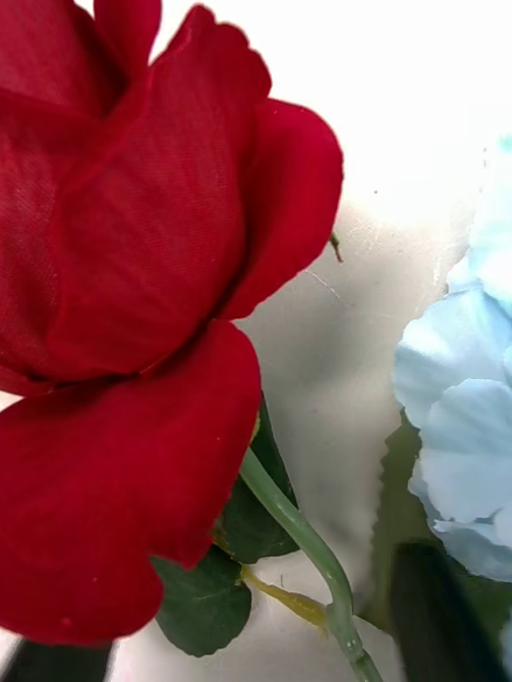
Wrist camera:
What's the range from the camera to point (299, 672)? (in cm)
Answer:
12.2
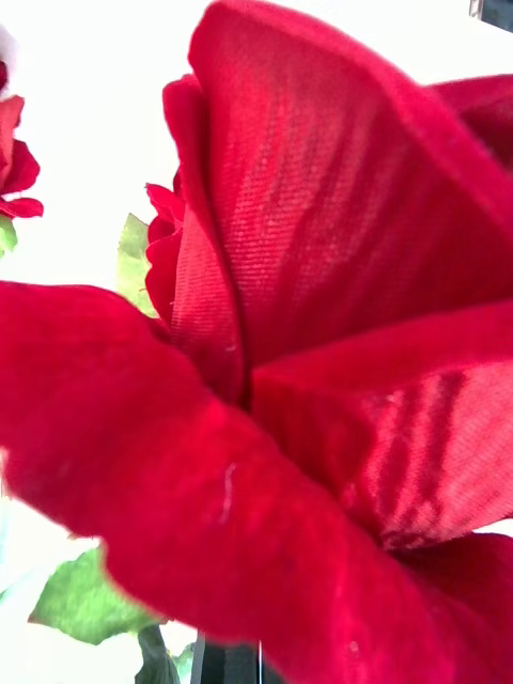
What's the range from the camera to point (34, 79)? (in cm)
Answer:
21.9
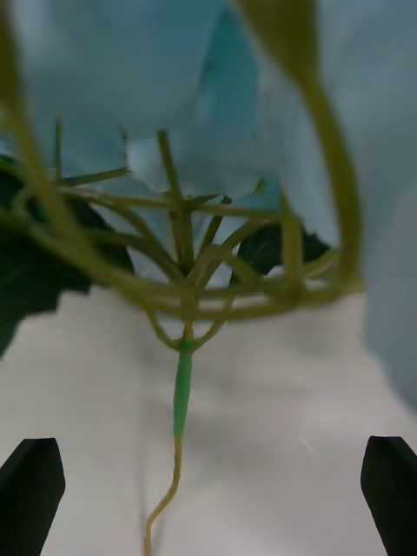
What's the range from the camera to point (182, 465)? (in cm)
Answer:
16.8
